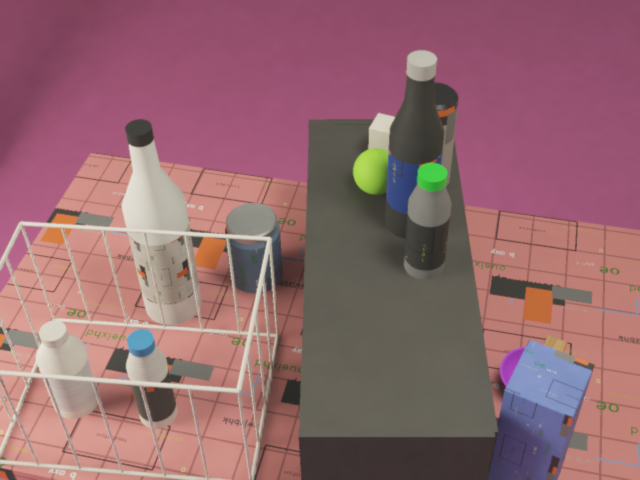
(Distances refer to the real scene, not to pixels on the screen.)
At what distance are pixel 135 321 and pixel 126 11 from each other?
239.6cm

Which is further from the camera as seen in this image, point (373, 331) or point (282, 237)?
point (282, 237)

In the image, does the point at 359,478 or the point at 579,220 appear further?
the point at 579,220

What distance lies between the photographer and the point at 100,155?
1.460m

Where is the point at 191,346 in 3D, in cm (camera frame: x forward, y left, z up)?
(118.1, 16.7, -13.9)

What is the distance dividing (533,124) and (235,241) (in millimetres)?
1867

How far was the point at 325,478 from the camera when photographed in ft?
3.063

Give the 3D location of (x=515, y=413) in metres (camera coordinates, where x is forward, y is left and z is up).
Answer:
(0.892, -0.192, -0.170)

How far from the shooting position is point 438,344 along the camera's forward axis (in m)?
0.957

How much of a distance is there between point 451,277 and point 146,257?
375 mm

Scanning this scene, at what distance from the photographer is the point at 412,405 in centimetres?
90.4

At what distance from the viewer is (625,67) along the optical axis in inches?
120.03

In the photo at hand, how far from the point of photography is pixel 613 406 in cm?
110.3

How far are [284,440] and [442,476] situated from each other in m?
0.224

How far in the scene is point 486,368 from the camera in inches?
36.78

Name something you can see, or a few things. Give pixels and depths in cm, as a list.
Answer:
- bottle (150,370): 101.9 cm

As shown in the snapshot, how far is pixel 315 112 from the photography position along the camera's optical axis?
2903mm

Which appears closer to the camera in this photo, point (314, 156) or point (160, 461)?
point (160, 461)
